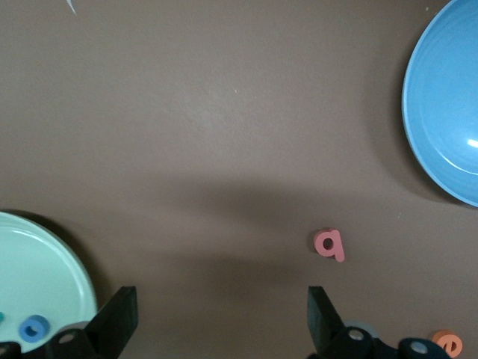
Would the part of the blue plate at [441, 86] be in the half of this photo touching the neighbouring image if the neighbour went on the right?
yes
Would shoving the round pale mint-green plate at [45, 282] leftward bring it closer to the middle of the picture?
no
